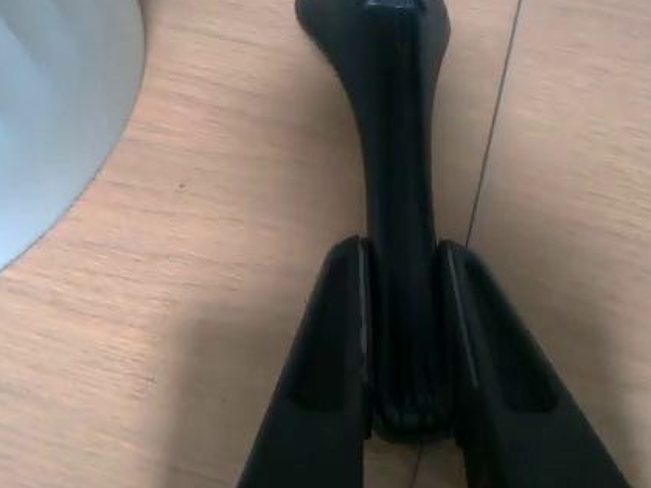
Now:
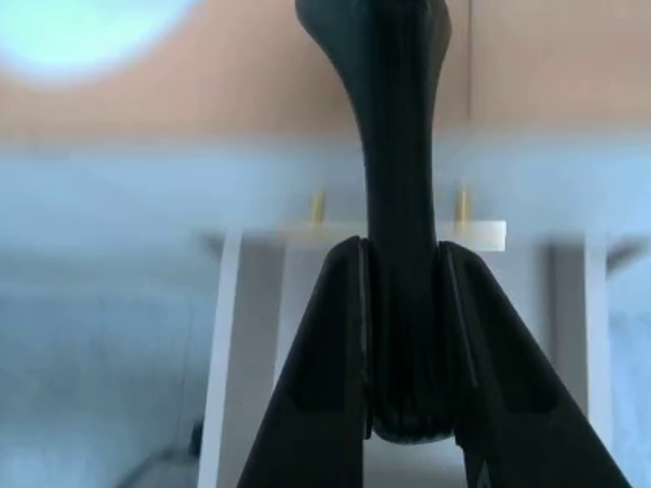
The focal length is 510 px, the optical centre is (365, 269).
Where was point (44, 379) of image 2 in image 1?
out of view
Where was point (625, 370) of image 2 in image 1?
out of view
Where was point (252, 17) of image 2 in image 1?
[55, 313]
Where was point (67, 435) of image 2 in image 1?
out of view
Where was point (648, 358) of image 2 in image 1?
out of view
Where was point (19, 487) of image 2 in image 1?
out of view
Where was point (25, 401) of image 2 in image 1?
out of view
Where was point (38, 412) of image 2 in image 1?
out of view
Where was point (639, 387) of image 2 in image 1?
out of view
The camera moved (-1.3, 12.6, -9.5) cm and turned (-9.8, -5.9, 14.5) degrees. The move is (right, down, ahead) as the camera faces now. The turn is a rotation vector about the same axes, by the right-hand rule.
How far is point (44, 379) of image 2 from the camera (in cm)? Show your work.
In image 1: out of view, so can't triangulate
Depth by eye ≈ 109.9 cm
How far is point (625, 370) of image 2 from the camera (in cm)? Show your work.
In image 1: out of view, so can't triangulate
Depth by eye ≈ 90.6 cm
